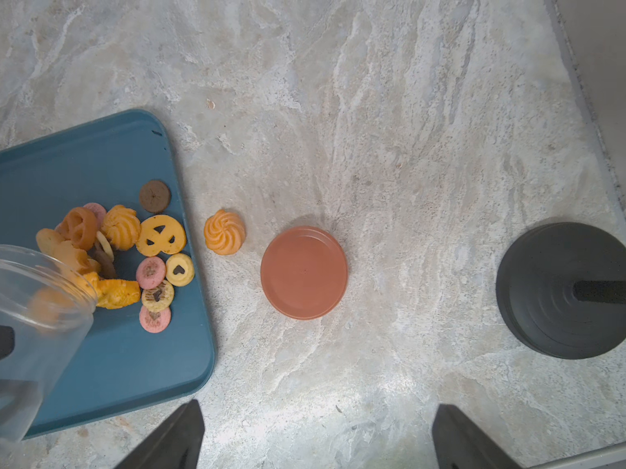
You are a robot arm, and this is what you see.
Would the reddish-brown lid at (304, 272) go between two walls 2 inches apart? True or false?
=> false
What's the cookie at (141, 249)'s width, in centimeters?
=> Maybe 4.5 centimeters.
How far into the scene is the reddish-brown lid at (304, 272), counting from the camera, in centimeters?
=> 25.5 centimeters, roughly.
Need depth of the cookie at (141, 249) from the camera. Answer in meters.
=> It's roughly 0.269 meters from the lens.
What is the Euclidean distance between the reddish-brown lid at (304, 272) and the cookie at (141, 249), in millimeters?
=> I'd say 162 millimeters.
